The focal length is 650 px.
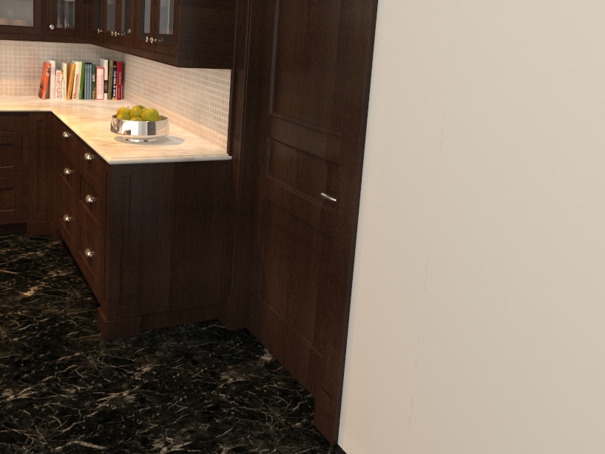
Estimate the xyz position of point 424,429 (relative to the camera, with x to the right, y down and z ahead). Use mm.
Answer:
(383, 634, 2172)

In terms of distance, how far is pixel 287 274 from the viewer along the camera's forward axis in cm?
310

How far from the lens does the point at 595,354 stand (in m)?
1.58

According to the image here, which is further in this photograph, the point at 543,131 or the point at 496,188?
the point at 496,188

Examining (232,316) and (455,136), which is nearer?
(455,136)

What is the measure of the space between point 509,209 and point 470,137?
0.23 metres

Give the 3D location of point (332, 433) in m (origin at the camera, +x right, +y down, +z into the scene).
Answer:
(0.11, 0.78, 2.63)

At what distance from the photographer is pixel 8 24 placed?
14.3ft

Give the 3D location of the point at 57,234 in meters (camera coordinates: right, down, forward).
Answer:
(-1.69, 0.05, 4.52)

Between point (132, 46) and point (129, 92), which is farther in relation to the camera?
point (129, 92)

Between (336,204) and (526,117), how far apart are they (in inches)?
37.3

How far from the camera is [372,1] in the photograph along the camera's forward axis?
214cm

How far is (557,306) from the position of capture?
1.66 metres

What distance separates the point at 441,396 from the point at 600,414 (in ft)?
1.85

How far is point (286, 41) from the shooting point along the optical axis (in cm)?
291

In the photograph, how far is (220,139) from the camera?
3423 mm

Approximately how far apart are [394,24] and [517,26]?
52cm

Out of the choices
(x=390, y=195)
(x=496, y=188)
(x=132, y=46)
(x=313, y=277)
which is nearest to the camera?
(x=496, y=188)

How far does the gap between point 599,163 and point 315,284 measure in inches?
61.2

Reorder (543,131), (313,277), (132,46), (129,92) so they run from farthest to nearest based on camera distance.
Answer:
1. (129,92)
2. (132,46)
3. (313,277)
4. (543,131)

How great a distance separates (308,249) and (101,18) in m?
2.51

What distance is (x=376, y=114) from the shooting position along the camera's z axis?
7.30 feet

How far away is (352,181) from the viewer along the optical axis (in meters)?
2.35
